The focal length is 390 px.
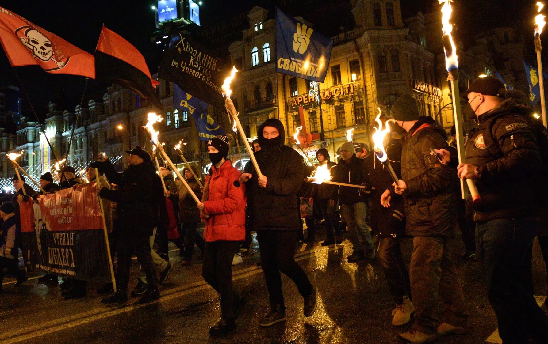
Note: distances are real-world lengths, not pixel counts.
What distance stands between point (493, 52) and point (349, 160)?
172ft

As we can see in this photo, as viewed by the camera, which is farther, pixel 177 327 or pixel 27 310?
pixel 27 310

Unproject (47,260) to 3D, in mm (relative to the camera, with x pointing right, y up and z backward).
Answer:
(-3731, -1467, -6393)

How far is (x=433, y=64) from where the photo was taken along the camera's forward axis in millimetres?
38096

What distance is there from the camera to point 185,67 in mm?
7405

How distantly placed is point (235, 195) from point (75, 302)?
10.6ft

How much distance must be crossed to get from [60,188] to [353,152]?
18.3 ft

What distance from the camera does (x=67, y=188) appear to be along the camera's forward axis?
640 cm

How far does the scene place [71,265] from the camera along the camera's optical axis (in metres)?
5.83

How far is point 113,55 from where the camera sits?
710 cm

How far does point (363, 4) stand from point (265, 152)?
33.6 meters

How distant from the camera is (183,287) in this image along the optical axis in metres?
5.73

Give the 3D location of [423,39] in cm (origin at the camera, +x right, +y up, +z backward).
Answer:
(1423, 1258, -3675)

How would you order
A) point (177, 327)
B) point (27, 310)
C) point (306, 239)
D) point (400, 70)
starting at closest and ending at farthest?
point (177, 327) < point (27, 310) < point (306, 239) < point (400, 70)

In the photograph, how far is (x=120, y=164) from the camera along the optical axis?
47.4m

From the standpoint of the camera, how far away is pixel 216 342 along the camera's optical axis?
11.4 ft

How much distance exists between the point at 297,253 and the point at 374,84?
27.2 metres

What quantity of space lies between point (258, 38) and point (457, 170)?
37.6 m

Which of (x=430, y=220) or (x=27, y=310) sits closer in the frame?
(x=430, y=220)

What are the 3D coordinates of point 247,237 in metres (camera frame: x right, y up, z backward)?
(-0.29, -0.73, -4.34)

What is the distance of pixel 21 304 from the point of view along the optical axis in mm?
5512

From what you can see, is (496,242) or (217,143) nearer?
(496,242)

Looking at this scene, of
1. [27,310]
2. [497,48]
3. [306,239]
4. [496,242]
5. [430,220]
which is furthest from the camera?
[497,48]
